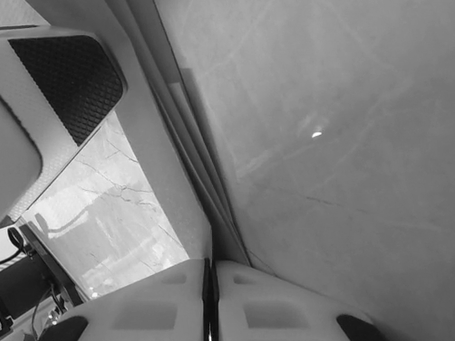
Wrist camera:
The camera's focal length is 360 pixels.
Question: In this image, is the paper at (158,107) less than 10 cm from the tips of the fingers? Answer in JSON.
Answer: {"answer": true}

